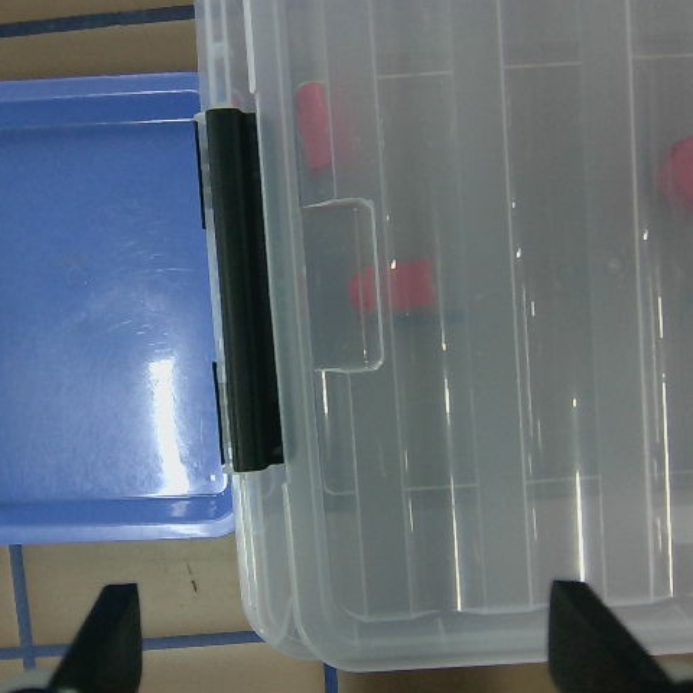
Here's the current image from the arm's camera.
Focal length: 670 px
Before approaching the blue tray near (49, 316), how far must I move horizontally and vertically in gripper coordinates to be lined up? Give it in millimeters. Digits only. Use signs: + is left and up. (200, 45)
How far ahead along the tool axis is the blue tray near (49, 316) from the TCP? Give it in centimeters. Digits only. 35.3
